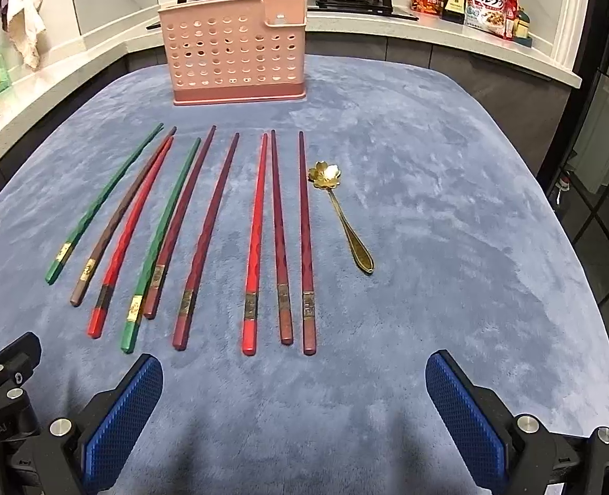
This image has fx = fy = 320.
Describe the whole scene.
Several chopsticks and a spoon are laid out on a mottled blue surface, with a basket behind them. A pale counter runs along the back with some packaged goods on it, and two black gripper fingers reach in from the bottom of the view.
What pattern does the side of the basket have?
It has rows of small cut-out holes.
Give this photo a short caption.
Utensils laid out on a blue tabletop
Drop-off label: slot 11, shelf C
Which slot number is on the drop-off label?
The label says slot 11.
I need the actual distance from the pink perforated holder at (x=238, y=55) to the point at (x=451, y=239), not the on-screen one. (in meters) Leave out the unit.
0.328
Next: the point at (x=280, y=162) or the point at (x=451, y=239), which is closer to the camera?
point at (x=451, y=239)
